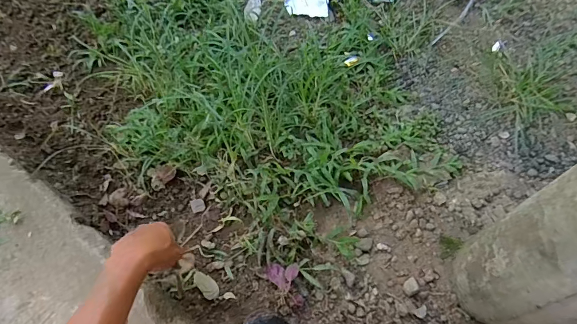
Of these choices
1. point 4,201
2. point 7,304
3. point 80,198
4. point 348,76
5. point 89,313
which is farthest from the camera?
point 348,76

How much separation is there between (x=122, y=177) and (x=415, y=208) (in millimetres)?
518

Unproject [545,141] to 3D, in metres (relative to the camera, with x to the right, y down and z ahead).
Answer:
(0.484, -0.039, 0.692)

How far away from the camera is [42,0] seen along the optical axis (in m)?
0.859

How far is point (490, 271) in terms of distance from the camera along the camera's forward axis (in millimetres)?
456

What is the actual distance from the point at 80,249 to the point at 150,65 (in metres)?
0.365

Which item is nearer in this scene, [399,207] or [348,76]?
[399,207]

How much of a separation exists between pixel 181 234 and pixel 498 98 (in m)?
0.650

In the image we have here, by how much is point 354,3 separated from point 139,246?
66.0cm

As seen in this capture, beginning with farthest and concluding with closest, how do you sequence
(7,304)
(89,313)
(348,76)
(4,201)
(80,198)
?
(348,76), (80,198), (4,201), (7,304), (89,313)

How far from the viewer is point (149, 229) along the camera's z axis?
45.5 centimetres

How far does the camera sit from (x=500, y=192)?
2.121 feet

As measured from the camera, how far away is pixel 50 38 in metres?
0.812

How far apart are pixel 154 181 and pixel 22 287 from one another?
0.778 feet

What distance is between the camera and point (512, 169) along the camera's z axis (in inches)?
26.56

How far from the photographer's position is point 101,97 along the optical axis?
0.743 meters

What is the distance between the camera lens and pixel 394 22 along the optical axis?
79.3cm

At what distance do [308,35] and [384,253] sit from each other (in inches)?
19.10

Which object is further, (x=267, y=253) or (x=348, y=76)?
(x=348, y=76)

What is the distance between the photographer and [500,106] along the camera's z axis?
2.358 feet

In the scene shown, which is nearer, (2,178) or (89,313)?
(89,313)

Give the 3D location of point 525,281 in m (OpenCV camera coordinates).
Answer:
(0.253, 0.127, 0.395)

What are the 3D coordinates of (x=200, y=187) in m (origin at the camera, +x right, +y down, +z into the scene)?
(-0.158, 0.045, 0.665)
